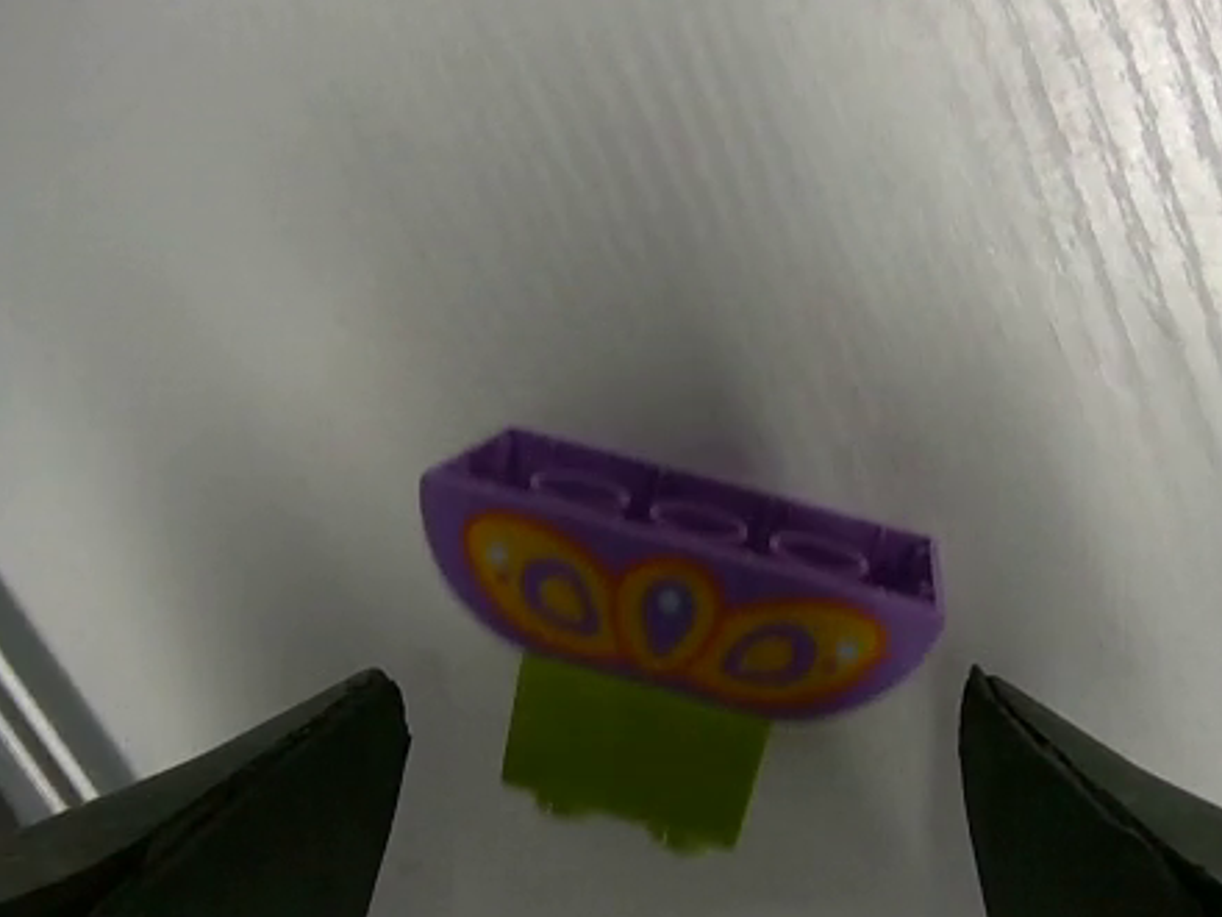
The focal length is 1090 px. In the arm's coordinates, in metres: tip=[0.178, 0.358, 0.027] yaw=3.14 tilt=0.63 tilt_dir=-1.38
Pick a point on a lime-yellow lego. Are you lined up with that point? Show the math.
Lime-yellow lego: at (637, 757)
Going straight down, the gripper lands at: (679, 701)
Error right in the image: about -0.002 m
Error up in the image: about -0.001 m
Image right, in the arm's axes = (cos(yaw), sin(yaw)) = (cos(3.14), sin(3.14)) = (-1.000, 0.002)
Image up, in the arm's axes = (-sin(yaw), cos(yaw)) = (-0.002, -1.000)
Move = error right * image right + error up * image up = -0.002 * (-1.000, 0.002) + (-0.001) * (-0.002, -1.000) = (0.002, 0.001) m
Target = tip + move = (0.178, 0.358) + (0.002, 0.001) = (0.180, 0.359) m
Length of the move = sqrt(0.002^2 + 0.001^2) = 0.002 m
Lined up (within 0.02 m)? 0.002 < 0.02, so yes
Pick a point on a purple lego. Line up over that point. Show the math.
Purple lego: at (684, 573)
Going straight down, the gripper lands at: (679, 701)
Error right in the image: about 0.004 m
Error up in the image: about 0.023 m
Image right, in the arm's axes = (cos(yaw), sin(yaw)) = (cos(3.14), sin(3.14)) = (-1.000, 0.002)
Image up, in the arm's axes = (-sin(yaw), cos(yaw)) = (-0.002, -1.000)
Move = error right * image right + error up * image up = 0.004 * (-1.000, 0.002) + 0.023 * (-0.002, -1.000) = (-0.004, -0.023) m
Target = tip + move = (0.178, 0.358) + (-0.004, -0.023) = (0.174, 0.335) m
Length of the move = sqrt((-0.004)^2 + (-0.023)^2) = 0.023 m
Already lined up (within 0.02 m)? 0.023 >= 0.02, so no
